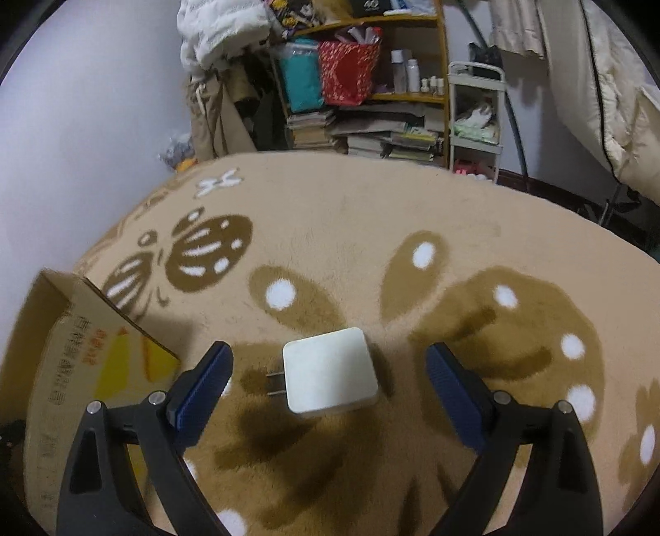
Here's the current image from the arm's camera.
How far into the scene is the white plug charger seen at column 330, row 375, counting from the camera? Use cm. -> 13.4
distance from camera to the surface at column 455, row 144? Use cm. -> 73.0
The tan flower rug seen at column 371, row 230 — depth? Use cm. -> 23.3
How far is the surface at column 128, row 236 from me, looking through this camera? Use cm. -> 33.3
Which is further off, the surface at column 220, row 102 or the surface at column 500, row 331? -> surface at column 220, row 102
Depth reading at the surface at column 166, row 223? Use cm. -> 32.0
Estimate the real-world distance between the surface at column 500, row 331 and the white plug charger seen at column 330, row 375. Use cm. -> 11.7
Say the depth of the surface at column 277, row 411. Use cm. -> 14.2
